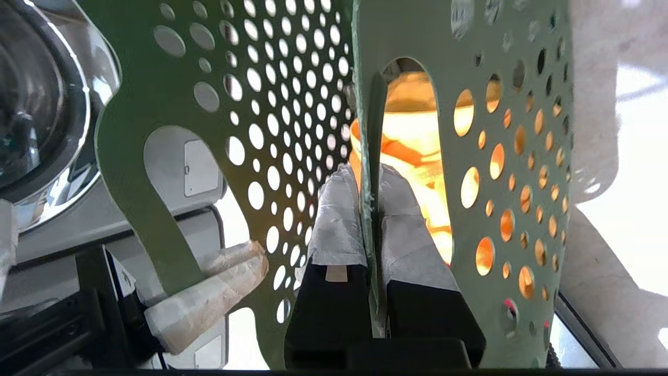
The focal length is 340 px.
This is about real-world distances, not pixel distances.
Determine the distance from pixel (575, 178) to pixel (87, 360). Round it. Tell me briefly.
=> Between pixel (575, 178) and pixel (87, 360), the distance is 65 cm.
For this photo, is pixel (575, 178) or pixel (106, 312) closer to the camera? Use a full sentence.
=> Of pixel (106, 312) and pixel (575, 178), the one nearer the lens is pixel (106, 312).
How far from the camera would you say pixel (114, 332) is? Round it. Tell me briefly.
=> Pixel (114, 332) is at a depth of 16 cm.
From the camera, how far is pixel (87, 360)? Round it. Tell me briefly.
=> Pixel (87, 360) has a depth from the camera of 16 cm.
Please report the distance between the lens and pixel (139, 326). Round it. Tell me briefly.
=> The scene depth at pixel (139, 326) is 17 cm.
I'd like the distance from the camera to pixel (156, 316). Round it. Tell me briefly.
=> The scene depth at pixel (156, 316) is 17 cm.
